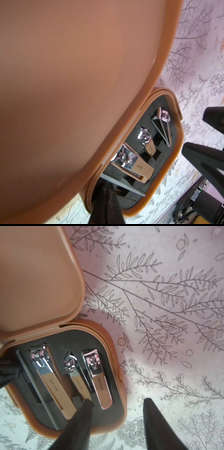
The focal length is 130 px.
TCP correction for the lid at column 8, row 274 - left by 8 cm, up by 8 cm
the lid at column 8, row 274 distance to camera - 9 cm
